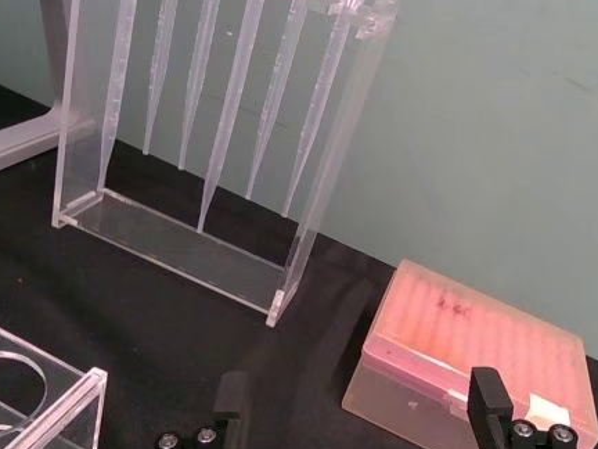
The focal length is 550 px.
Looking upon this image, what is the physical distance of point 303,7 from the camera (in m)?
0.26

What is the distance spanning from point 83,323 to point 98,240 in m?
0.07

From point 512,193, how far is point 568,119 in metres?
0.11

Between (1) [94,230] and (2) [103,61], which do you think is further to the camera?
(1) [94,230]

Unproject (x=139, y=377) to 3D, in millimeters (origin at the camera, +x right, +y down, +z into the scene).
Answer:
(-80, 77, 278)

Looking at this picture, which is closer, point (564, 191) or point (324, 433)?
point (324, 433)

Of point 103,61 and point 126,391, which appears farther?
point 103,61

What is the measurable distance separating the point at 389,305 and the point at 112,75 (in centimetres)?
19.9

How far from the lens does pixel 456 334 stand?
0.28 meters

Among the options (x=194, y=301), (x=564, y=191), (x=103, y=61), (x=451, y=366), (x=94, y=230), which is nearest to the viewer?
(x=451, y=366)

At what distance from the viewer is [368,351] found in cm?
27.0

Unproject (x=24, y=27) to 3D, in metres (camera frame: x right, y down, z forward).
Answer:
(-0.423, -0.305, 0.843)

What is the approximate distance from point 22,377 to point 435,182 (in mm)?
544

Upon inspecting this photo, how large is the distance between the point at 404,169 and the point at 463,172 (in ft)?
0.24

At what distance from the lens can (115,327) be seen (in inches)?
11.78

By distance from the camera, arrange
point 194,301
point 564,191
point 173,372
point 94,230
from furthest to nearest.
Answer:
point 564,191 → point 94,230 → point 194,301 → point 173,372

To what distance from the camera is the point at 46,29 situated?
0.39 meters

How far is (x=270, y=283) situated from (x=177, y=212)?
0.302ft

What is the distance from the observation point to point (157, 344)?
298 millimetres

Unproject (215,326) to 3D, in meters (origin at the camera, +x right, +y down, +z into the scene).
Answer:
(-0.048, 0.058, 0.318)

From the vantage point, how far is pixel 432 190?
0.70 meters

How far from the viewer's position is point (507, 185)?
0.66m

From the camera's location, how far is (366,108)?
0.69 meters
